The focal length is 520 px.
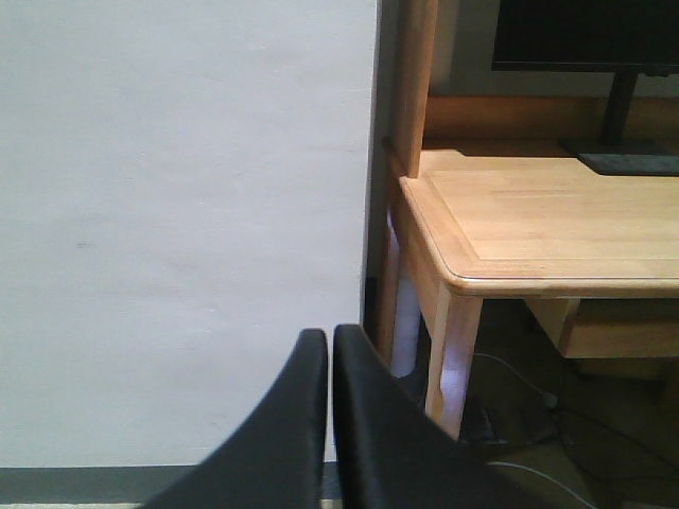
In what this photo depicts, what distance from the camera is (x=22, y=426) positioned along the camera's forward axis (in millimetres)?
989

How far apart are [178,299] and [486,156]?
58.0cm

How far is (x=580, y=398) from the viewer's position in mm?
1416

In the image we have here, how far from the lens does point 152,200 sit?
31.81 inches

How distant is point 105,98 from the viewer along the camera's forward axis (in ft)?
2.417

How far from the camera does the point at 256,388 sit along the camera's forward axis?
3.211ft

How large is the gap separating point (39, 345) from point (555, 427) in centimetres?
117.5

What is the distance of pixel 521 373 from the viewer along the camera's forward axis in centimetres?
149.6

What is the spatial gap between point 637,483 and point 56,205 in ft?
4.320

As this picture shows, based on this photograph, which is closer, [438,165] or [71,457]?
[438,165]

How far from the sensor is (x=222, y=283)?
87.8 cm

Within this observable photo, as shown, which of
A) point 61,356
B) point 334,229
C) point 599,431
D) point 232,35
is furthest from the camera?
point 599,431

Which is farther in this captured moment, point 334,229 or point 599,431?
point 599,431

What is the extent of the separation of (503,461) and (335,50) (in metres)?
1.020

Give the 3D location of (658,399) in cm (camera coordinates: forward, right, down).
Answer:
(141.4, 87.9, 44.6)

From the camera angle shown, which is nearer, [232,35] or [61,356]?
[232,35]

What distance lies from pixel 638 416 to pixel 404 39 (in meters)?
1.159

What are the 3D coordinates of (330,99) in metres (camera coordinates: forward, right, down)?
(0.750, 0.003, -0.190)

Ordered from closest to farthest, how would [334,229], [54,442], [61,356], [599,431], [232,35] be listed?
1. [232,35]
2. [334,229]
3. [61,356]
4. [54,442]
5. [599,431]

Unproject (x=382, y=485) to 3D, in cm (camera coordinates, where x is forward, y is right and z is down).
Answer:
(6.2, 0.6, 3.0)

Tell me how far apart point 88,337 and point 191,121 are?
0.432 m

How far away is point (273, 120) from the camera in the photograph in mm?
761

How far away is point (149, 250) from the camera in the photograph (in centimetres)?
84.4
